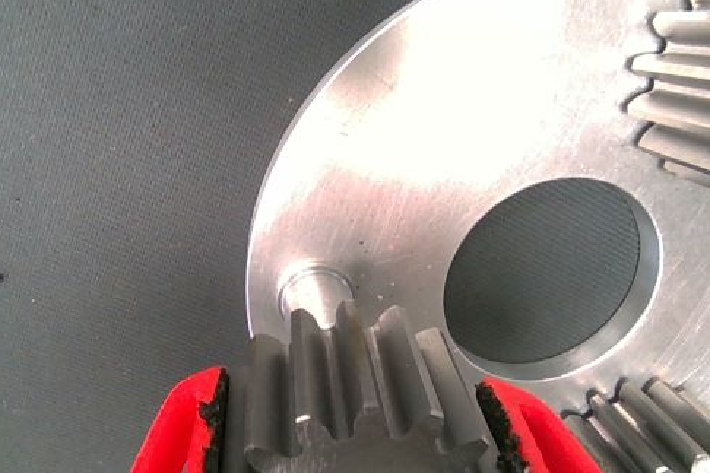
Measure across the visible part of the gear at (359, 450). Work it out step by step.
Actual size ≈ 3.7 cm
Edge pixels: (225, 450), (493, 450)
Size in pixels = 493 - 225 = 268 px
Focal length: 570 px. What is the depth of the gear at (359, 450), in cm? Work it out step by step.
Depth = focal length * actual size / size in pixels = 570 * 3.7 / 268 = 7.9 cm
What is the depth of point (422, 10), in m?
0.11
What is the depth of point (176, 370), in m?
0.14
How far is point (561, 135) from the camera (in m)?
0.12
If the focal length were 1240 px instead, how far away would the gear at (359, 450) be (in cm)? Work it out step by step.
Depth = focal length * actual size / size in pixels = 1240 * 3.7 / 268 = 17.1 cm
